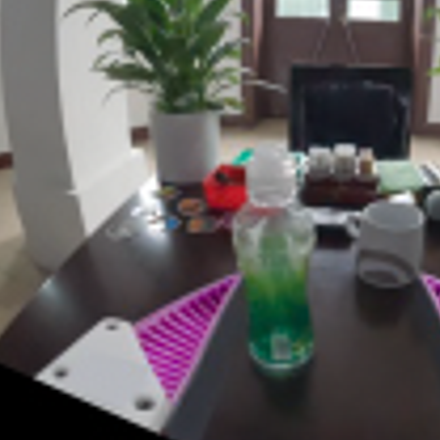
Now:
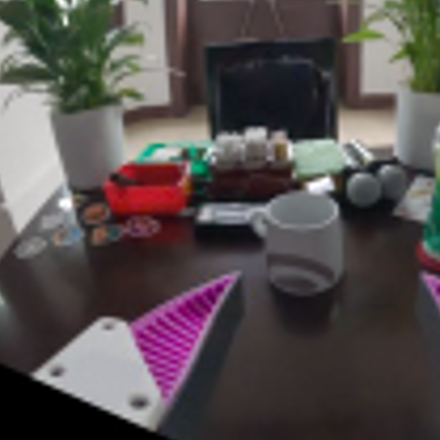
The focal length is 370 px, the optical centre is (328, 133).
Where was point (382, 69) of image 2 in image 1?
out of view
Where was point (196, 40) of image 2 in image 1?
[271, 55]
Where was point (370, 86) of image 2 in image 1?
[436, 115]
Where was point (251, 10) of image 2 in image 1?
[326, 31]
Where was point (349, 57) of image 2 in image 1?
[419, 86]
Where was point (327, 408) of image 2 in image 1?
[403, 376]
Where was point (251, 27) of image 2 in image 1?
[325, 48]
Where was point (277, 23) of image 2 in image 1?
[350, 46]
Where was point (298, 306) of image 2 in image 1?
[381, 296]
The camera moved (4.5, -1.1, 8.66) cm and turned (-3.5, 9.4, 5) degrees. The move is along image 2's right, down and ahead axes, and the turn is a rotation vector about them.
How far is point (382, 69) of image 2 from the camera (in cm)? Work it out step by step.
In image 1: out of view, so can't triangulate
Estimated depth ≈ 357.1 cm
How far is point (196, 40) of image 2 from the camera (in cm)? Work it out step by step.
In image 1: (271, 55)
Lens distortion: too large to triangulate
Estimated depth ≈ 360.8 cm
